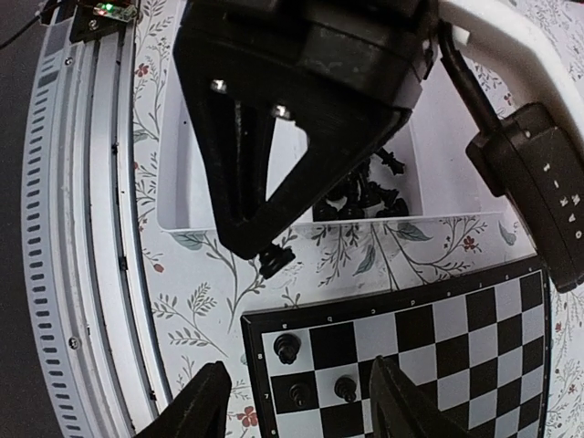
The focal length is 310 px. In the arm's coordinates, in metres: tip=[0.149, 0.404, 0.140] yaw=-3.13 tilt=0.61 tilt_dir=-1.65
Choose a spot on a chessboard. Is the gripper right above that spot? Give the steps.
Chessboard: at (467, 337)
Where the gripper would land: (286, 321)
Error right in the image ≈ 0.144 m
Error up in the image ≈ -0.027 m
Image right, in the arm's axes = (cos(yaw), sin(yaw)) = (cos(-3.13), sin(-3.13)) = (-1.000, -0.012)
Image up, in the arm's axes = (-sin(yaw), cos(yaw)) = (0.012, -1.000)
Move = error right × image right + error up × image up = 0.144 × (-1.000, -0.012) + (-0.027) × (0.012, -1.000) = (-0.144, 0.025) m
New position = tip + move = (0.149, 0.404) + (-0.144, 0.025) = (0.005, 0.429) m
Distance to move = √((-0.144)² + 0.025²) = 0.146 m
Lined up (within 0.02 m)? 0.146 ≥ 0.02, so no
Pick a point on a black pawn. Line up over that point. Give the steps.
Black pawn: at (286, 346)
Where the gripper would land: (286, 321)
Error right in the image ≈ 0.000 m
Error up in the image ≈ -0.016 m
Image right, in the arm's axes = (cos(yaw), sin(yaw)) = (cos(-3.13), sin(-3.13)) = (-1.000, -0.012)
Image up, in the arm's axes = (-sin(yaw), cos(yaw)) = (0.012, -1.000)
Move = error right × image right + error up × image up = 0.000 × (-1.000, -0.012) + (-0.016) × (0.012, -1.000) = (0.000, 0.016) m
New position = tip + move = (0.149, 0.404) + (0.000, 0.016) = (0.149, 0.420) m
Distance to move = √(0.000² + 0.016²) = 0.016 m
Lined up before the move (within 0.02 m)? 0.016 < 0.02, so yes
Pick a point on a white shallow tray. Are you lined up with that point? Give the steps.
White shallow tray: at (441, 184)
Where the gripper would land: (286, 321)
Error right in the image ≈ 0.133 m
Error up in the image ≈ 0.100 m
Image right, in the arm's axes = (cos(yaw), sin(yaw)) = (cos(-3.13), sin(-3.13)) = (-1.000, -0.012)
Image up, in the arm's axes = (-sin(yaw), cos(yaw)) = (0.012, -1.000)
Move = error right × image right + error up × image up = 0.133 × (-1.000, -0.012) + 0.100 × (0.012, -1.000) = (-0.132, -0.102) m
New position = tip + move = (0.149, 0.404) + (-0.132, -0.102) = (0.017, 0.302) m
Distance to move = √((-0.132)² + (-0.102)²) = 0.167 m
Lined up (within 0.02 m)? 0.167 ≥ 0.02, so no
